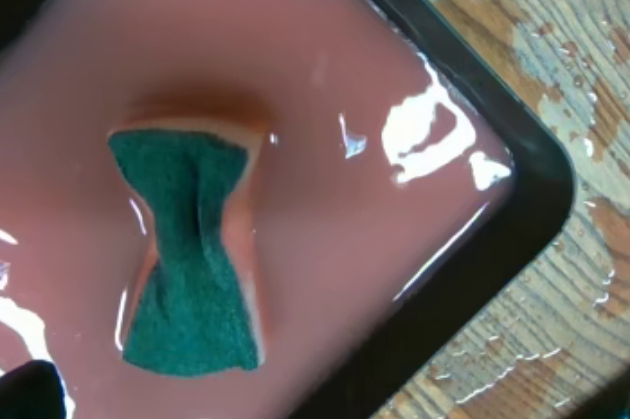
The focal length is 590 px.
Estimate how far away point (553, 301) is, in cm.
25.6
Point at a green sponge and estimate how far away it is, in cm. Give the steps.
Pixel: (184, 168)
Endpoints: (177, 129), (190, 375)
Span in the image = sqrt((190 - 177)**2 + (375 - 129)**2) = 246 px
True span ~ 8.8 cm
Depth = focal length * true span / span in the image = 590 * 8.8 / 246 = 21.1 cm
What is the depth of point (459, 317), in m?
0.213
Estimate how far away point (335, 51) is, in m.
0.213
